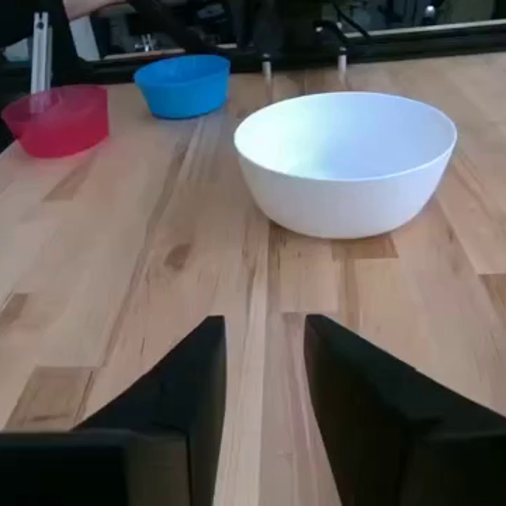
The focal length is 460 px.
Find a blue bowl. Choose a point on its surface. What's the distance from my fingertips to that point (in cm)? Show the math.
Where the fingertips would meet: at (269, 331), depth ≈ 10.9 cm
Blue bowl: at (196, 85), depth ≈ 53.2 cm
Forward = object depth − fingertip depth = 53.2 − 10.9 = 42.3 cm
Right of the fingertips ≈ -4.5 cm
Down from the fingertips ≈ -21.5 cm
Distance = √(forward² + right² + down²) = √(42.3² + (-4.5)² + (-21.5)²) = 47.7 cm
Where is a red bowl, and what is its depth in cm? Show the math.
Location: (58, 121)
Edge pixels: (13, 134), (107, 110)
Apparent size = √((107 − 13)² + (134 − 110)²) = 97 px
Physical size ≈ 10.5 cm
Distance from the camera = focal length × physical size ÷ apparent size = 460 × 10.5 ÷ 97 = 49.8 cm
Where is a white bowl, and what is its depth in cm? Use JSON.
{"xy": [346, 152], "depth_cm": 40.0}
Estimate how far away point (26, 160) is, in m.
0.510
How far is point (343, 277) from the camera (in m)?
0.299
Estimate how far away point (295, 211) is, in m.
0.314
